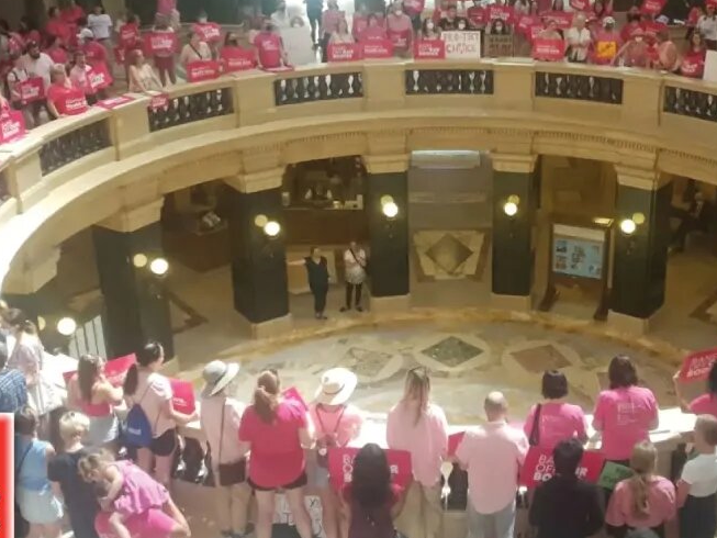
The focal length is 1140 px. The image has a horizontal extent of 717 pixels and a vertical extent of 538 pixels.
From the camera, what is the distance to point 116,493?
7.43 meters

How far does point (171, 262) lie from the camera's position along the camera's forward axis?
79.3 feet

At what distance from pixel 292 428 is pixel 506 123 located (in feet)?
41.8

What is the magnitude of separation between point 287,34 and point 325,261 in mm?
4510

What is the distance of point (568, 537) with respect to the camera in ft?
24.9

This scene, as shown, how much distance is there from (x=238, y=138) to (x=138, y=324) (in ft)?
11.9

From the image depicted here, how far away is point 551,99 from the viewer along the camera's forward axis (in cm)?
2027

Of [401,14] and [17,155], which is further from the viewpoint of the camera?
[401,14]

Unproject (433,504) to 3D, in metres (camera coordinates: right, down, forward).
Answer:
(0.59, 1.86, 9.05)

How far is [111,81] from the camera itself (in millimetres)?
18865

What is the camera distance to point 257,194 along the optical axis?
20.6 m

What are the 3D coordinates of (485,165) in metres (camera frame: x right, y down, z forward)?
(2.81, -2.29, 25.03)

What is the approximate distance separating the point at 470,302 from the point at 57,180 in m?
8.76

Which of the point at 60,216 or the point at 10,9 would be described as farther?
the point at 10,9

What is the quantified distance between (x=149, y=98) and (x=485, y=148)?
624 cm

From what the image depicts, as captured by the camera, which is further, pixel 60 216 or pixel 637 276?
pixel 637 276

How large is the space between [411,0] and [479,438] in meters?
14.2

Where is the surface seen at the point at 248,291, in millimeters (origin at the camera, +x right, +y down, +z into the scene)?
(-2033, 417, 21650)

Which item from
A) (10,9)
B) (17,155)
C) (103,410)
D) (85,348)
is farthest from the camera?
(10,9)

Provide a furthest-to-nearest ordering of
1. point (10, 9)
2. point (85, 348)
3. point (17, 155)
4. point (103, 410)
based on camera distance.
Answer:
point (10, 9), point (85, 348), point (17, 155), point (103, 410)

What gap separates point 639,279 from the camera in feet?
68.6

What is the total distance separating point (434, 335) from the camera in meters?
22.0

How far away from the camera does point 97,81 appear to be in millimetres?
17655
